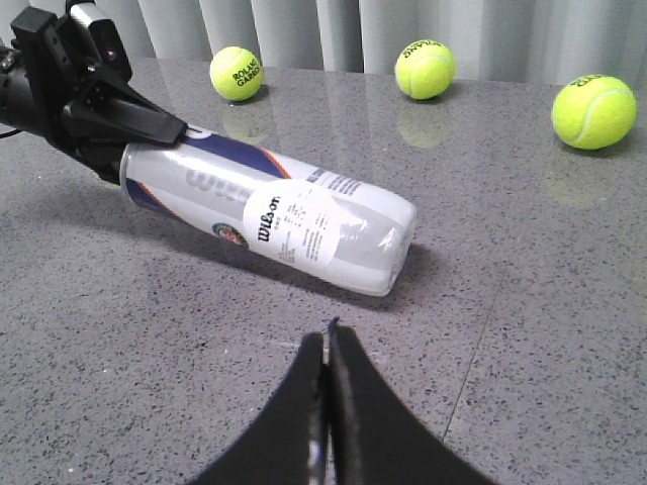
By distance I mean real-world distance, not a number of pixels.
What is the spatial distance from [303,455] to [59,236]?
45.1 cm

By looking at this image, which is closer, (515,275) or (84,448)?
(84,448)

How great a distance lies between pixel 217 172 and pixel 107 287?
13.6 centimetres

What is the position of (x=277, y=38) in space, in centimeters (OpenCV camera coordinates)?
(-7.3, -28.1, 72.3)

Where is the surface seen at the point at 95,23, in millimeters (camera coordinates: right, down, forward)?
(-162, -145, 348)

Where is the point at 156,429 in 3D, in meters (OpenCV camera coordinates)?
(-0.094, 0.108, 0.273)

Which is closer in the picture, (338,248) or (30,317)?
(338,248)

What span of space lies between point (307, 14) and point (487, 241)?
0.474m

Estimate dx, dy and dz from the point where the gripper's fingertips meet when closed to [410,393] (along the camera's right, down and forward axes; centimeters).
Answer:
(4.5, 5.6, 15.3)

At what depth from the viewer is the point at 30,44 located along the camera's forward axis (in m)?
0.306

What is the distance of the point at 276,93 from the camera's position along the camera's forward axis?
66.8cm

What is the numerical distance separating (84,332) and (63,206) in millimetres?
202

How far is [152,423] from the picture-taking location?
0.908 feet

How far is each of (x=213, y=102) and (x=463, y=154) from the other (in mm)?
362

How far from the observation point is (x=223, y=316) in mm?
337

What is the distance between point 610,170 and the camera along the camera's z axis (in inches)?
16.25

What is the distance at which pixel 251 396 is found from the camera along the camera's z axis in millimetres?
282

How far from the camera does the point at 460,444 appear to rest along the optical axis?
24.4cm

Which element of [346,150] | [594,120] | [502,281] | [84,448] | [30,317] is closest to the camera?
[84,448]

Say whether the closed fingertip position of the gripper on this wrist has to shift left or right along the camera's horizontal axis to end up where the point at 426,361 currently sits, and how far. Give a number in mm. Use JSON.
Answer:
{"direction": "right", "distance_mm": 56}

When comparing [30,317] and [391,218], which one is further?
[30,317]

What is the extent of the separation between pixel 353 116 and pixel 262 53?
252 mm

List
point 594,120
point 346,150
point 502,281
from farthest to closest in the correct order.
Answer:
point 346,150 > point 594,120 > point 502,281

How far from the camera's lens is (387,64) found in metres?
0.669

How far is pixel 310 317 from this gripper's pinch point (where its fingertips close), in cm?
20.9

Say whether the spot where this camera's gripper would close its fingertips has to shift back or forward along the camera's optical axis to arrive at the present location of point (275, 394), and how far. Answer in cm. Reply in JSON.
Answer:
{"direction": "back", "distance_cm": 3.1}

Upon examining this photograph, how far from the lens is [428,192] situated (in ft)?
1.394
